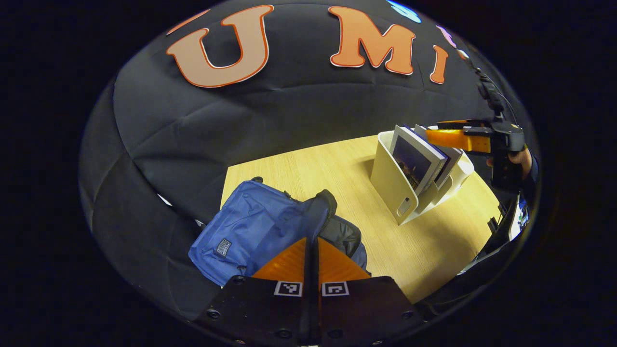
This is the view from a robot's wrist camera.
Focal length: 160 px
Tell me the distance from the viewpoint to the blue schoolbag at (255,229). Use cm. Answer in a sentence.
Judging by eye, the blue schoolbag at (255,229) is 32.5cm from the camera.
What is the true 3D distance from the wooden table at (332,164) to the point at (435,222) (cm)? Answer in a sentence.
The distance of the wooden table at (332,164) from the point at (435,222) is about 46.4cm.
How much distance separates the camera from the wooden table at (332,164) (cm)? Tell me briefly.
The wooden table at (332,164) is at a depth of 60.2cm.
Am I right that the point at (355,153) is closer to the camera than the white bookshelf at (387,181), or not?
No
How far away does the point at (291,270) sit from the point where this was shot (cm)? Tell me briefly.
The camera is separated from the point at (291,270) by 8.7cm.
I'd like the distance from the camera to the point at (289,183). Use cm. Answer in a sentence.
From where the picture was taken, the point at (289,183) is about 55.6cm away.
Can you tell if the point at (228,162) is more than 100cm away from the camera?
No
